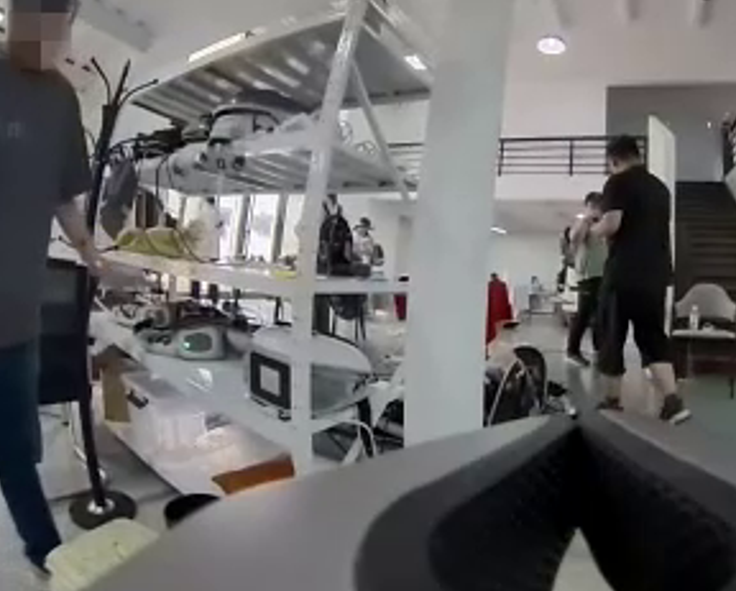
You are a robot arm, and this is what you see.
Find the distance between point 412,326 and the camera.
134.9 centimetres
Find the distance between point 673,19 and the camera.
420.1 centimetres
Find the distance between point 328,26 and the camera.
110.7 centimetres
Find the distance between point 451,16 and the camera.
128.6 centimetres
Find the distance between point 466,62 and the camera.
124.3 centimetres
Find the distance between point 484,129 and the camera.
128.3 centimetres
